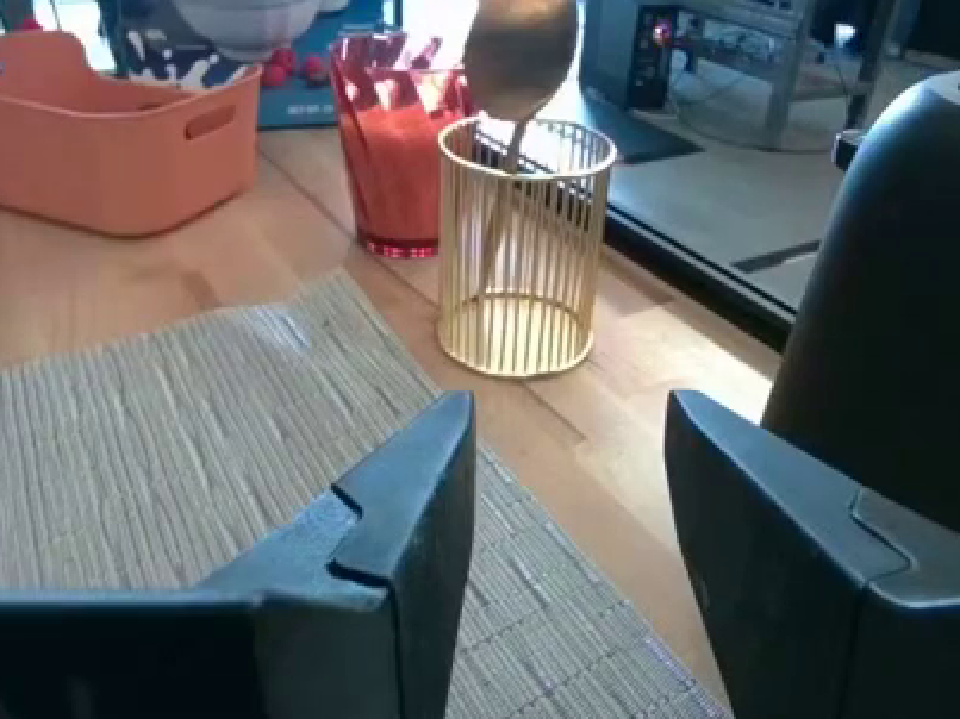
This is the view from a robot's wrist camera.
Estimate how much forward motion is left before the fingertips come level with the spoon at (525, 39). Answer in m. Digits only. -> 0.213
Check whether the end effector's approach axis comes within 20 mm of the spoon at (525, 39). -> no
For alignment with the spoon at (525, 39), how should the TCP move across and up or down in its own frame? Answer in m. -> left 0.007 / up 0.046
